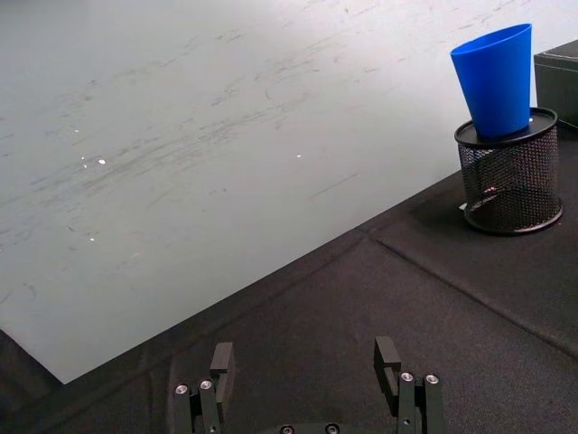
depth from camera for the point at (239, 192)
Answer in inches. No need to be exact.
The z-distance from the camera to the point at (239, 192) is 27in.

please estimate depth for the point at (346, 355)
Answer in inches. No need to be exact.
The point at (346, 355) sits 12in from the camera.

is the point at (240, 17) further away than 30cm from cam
yes

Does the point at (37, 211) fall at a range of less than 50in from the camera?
yes

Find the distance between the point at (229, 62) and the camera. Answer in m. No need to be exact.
The range from the camera to the point at (229, 62) is 0.61m.

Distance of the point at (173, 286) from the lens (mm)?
The point at (173, 286) is at a depth of 711mm.

